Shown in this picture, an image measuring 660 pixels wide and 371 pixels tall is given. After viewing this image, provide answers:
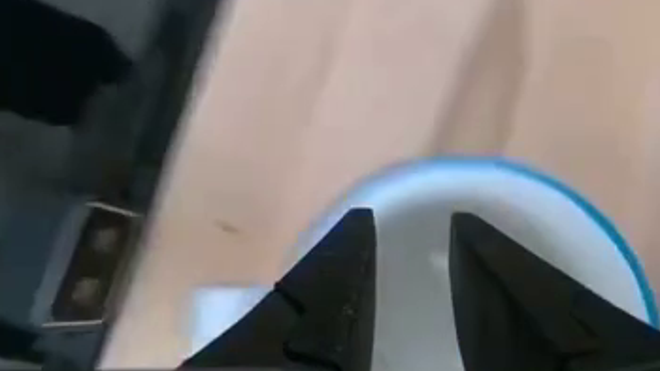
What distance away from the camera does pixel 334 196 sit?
245 mm

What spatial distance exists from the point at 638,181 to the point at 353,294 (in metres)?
0.197

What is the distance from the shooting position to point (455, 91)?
0.806 feet

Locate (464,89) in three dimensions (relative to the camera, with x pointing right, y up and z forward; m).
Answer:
(0.055, 0.039, 0.245)

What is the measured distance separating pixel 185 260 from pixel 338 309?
0.616 feet

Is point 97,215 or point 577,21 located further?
point 577,21

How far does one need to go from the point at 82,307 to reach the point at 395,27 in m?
0.161

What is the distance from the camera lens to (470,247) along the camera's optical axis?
9.0 cm

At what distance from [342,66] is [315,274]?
183 millimetres

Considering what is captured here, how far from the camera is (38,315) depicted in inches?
7.83

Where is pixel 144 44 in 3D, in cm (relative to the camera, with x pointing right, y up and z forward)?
(-8.0, 6.2, 26.4)

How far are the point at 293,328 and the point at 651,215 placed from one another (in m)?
0.208

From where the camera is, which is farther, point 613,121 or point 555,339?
point 613,121

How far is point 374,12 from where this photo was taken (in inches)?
10.03

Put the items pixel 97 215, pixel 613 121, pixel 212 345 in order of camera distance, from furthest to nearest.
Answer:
1. pixel 613 121
2. pixel 97 215
3. pixel 212 345

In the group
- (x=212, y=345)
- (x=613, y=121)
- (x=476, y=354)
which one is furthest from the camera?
(x=613, y=121)

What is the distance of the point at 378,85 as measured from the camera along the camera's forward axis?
0.819 feet

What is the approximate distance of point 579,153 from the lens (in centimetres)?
23.7

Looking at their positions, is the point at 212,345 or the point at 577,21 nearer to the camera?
the point at 212,345

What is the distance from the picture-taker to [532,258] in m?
0.086

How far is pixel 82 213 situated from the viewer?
207 millimetres

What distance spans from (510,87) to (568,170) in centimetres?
4.0

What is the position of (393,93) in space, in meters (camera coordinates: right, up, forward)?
(0.026, 0.038, 0.249)
